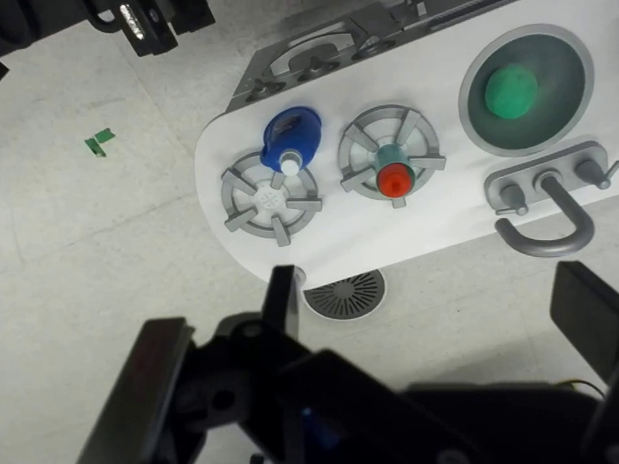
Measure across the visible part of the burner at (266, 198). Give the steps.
Actual size ≈ 12.9 cm
Edges: (222, 185), (315, 213)
Size in the image = sqrt((315 - 222)^2 + (213 - 185)^2) = 97 px
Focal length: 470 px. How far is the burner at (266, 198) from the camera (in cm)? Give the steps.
Depth = focal length * actual size / size in the image = 470 * 12.9 / 97 = 62.5 cm
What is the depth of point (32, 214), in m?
1.157
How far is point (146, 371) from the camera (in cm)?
9.8
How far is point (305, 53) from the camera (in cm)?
65.3
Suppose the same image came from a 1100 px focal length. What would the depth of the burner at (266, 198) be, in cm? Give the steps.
Depth = focal length * actual size / size in the image = 1100 * 12.9 / 97 = 146.3 cm
